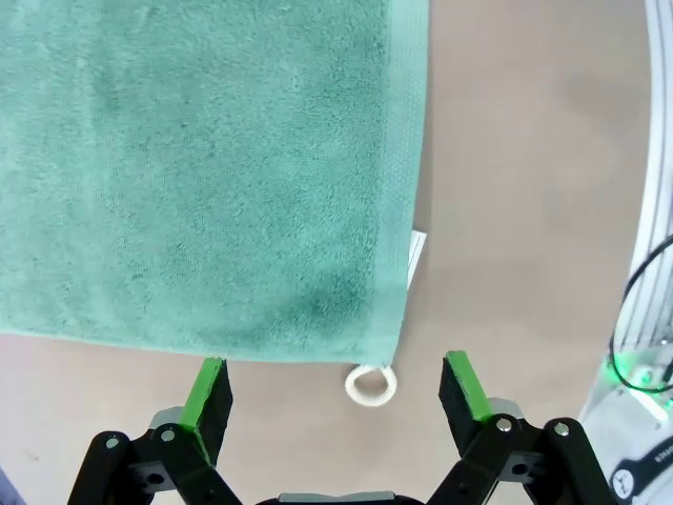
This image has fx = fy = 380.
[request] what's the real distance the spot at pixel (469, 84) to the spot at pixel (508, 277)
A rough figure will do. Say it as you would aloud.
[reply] ten centimetres
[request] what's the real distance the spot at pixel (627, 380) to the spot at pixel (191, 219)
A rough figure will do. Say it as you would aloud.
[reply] fifty-one centimetres
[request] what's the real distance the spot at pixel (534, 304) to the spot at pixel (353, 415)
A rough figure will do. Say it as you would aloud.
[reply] thirteen centimetres
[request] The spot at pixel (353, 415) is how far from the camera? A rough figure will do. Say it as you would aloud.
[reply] twenty-two centimetres
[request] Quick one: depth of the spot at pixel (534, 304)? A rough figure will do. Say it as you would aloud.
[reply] twenty centimetres
